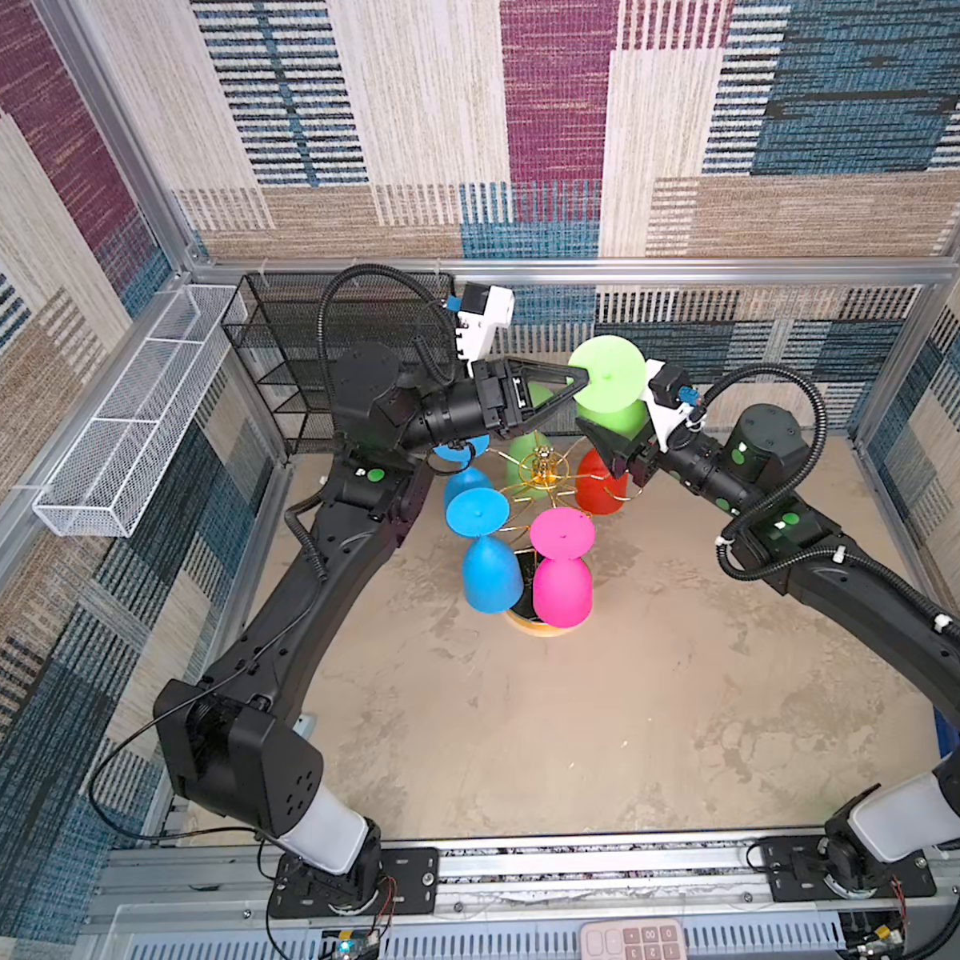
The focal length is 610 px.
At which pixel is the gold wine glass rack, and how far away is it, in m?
(540, 486), 0.777 m
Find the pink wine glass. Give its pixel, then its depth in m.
(562, 534), 0.710 m
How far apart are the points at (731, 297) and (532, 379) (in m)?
0.591
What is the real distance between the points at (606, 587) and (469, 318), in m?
0.576
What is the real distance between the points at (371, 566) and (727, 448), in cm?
34.6
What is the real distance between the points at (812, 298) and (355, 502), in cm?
87.1
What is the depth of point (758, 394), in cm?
119.7
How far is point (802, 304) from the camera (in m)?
1.047
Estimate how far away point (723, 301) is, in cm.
104.1
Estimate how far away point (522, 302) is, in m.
1.034
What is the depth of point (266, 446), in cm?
121.8
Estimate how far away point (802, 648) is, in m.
0.945
